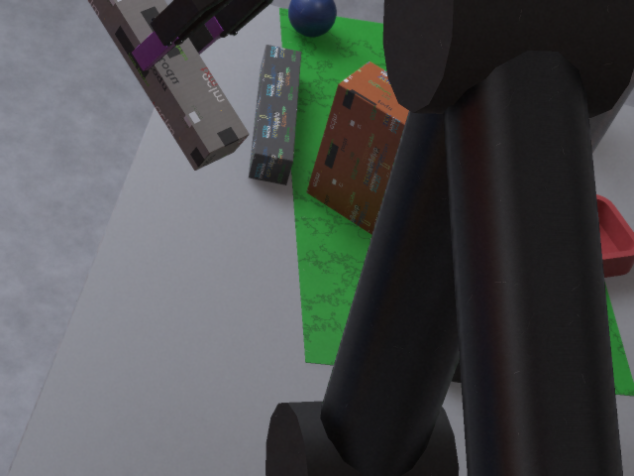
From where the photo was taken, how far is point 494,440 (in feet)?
2.498

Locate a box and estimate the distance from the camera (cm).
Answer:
(359,147), 149.8 cm

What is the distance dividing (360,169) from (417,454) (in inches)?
20.40

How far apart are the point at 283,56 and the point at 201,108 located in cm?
50.8

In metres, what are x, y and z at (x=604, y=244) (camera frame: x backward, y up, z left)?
(-1.619, -0.007, -0.320)

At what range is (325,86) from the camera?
5.638 feet

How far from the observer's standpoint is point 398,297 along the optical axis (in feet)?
3.093

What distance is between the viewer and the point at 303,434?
1.043m

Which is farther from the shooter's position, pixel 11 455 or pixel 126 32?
pixel 11 455

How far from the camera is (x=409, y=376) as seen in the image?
3.218ft

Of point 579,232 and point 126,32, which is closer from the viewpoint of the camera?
point 579,232

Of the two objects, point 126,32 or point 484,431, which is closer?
point 484,431

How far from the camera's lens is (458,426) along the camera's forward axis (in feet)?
4.531

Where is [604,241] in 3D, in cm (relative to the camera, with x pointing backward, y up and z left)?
(-162.3, -0.4, -32.0)

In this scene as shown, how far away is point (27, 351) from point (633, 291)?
126.9 centimetres

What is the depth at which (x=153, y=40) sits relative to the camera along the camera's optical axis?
3.836ft

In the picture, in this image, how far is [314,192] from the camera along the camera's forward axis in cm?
156.6

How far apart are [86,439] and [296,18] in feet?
2.205
